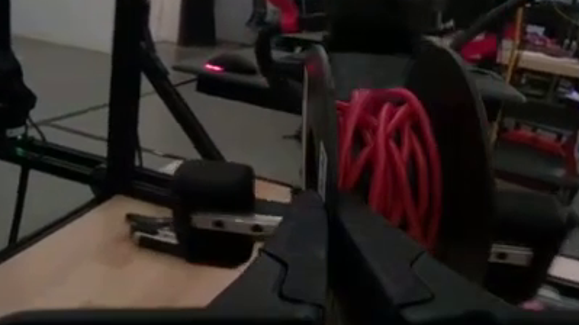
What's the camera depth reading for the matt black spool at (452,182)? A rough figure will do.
129 mm from the camera.

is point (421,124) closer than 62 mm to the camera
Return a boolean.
False

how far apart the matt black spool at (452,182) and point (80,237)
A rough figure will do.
Close to 567 mm.

